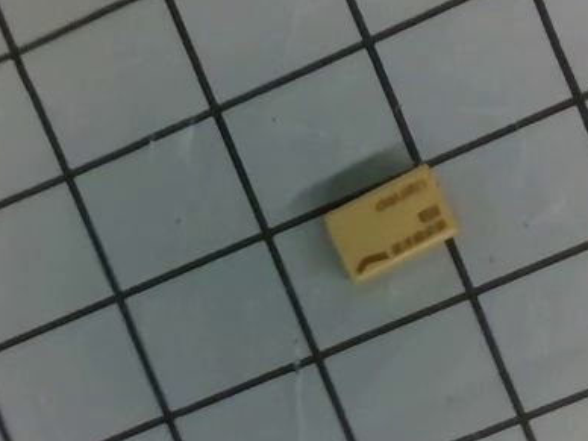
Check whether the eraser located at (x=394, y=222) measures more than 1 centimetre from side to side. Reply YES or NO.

YES

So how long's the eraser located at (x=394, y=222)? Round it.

Estimated 3 centimetres.

